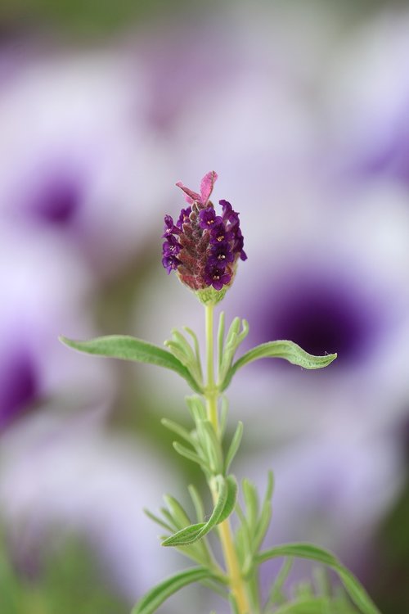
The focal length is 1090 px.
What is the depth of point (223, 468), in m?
0.208
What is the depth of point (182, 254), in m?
0.189
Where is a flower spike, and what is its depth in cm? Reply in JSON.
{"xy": [203, 242], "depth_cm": 18.6}
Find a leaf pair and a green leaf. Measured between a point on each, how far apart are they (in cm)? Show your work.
Leaf pair: at (190, 354), depth ≈ 20.3 cm
Green leaf: at (132, 353), depth ≈ 19.0 cm
Gap in the image plane ≈ 1.0 cm
Depth gap = 20.3 - 19.0 = 1.3 cm
Total distance = √(gap in the image plane² + depth gap²) = √(1.0² + 1.3²) = 1.6 cm
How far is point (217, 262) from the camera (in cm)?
18.4
